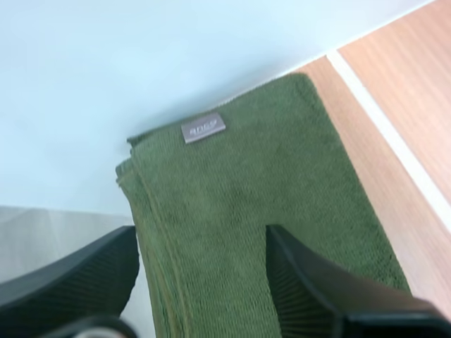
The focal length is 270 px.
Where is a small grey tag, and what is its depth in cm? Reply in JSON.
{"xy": [208, 124], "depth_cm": 21.5}
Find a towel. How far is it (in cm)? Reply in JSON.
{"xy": [204, 197], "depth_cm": 19.9}
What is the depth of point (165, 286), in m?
0.203
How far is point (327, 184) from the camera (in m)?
0.194
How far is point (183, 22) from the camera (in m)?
0.148
